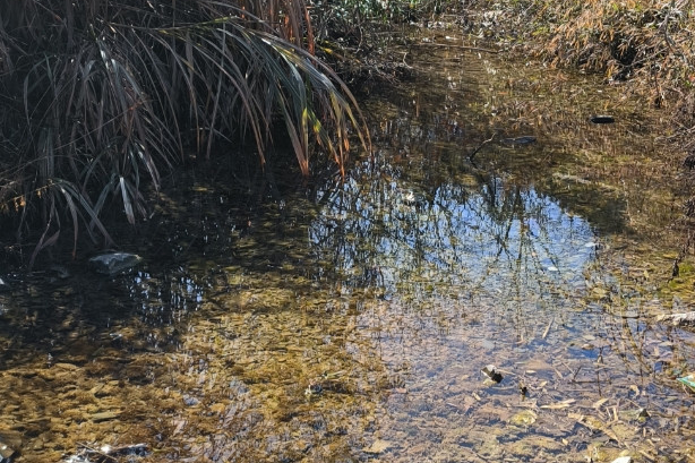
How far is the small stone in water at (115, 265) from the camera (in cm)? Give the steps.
Endpoints: (94, 267), (140, 257)
Real span ~ 18.1 cm
Span in pixels = sqrt((140 - 94)**2 + (267 - 257)**2) = 47 px
Focal length ~ 850 px
Distance = focal length * real span / span in pixels = 850 * 18.1 / 47 = 327.3 cm
